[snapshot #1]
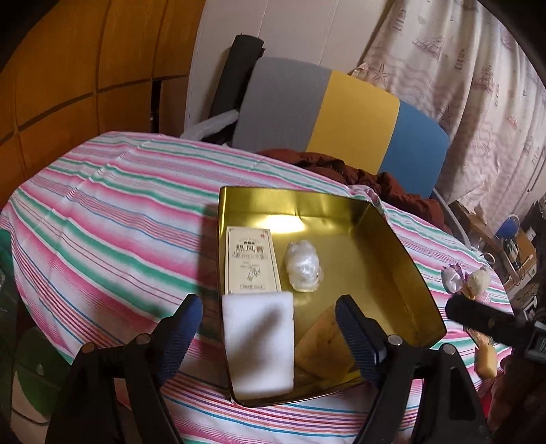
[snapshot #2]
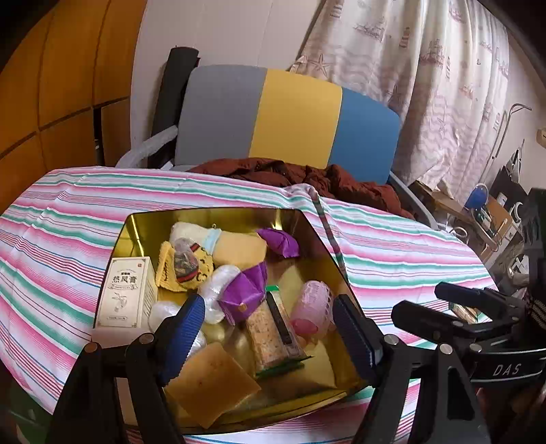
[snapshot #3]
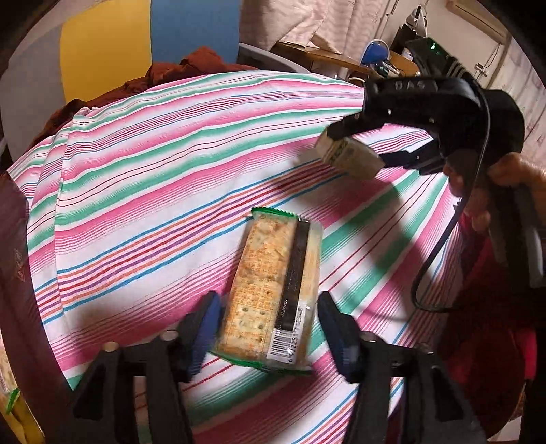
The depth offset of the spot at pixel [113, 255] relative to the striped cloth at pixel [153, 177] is -4.5 cm.
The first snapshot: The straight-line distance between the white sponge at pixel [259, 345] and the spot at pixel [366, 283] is 20.4 cm.
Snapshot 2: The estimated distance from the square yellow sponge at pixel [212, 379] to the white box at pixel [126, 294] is 11.4 cm.
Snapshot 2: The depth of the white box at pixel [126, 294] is 16.7 cm.
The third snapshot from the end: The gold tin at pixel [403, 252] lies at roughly 27.6 cm from the camera.
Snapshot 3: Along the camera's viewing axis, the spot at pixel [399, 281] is 16.6 cm out.
